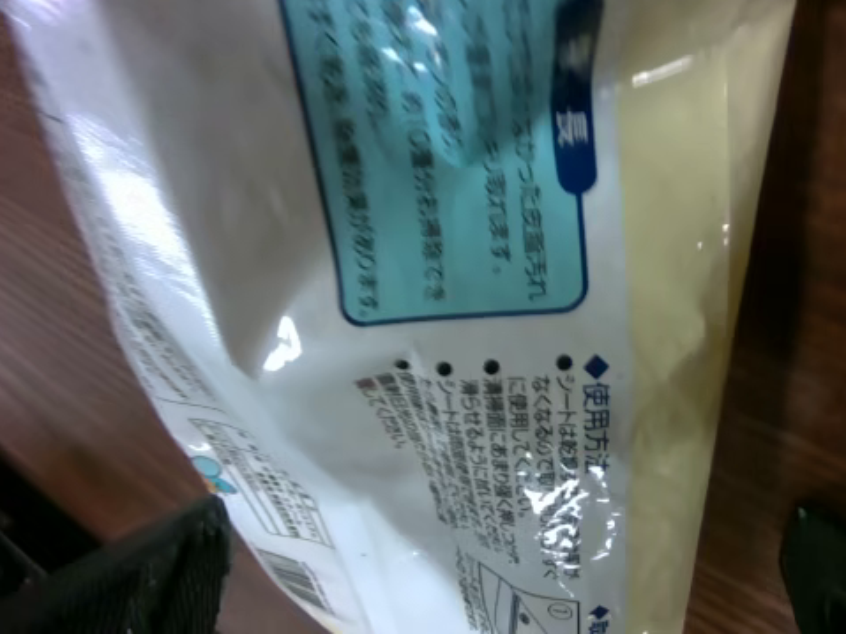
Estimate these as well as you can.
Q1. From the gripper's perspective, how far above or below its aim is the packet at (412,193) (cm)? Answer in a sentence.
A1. Shift 5.6 centimetres up to line up.

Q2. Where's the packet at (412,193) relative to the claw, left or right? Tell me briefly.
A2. Confirmed: left.

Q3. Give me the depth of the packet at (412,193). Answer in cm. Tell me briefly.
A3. Roughly 6.7 centimetres.

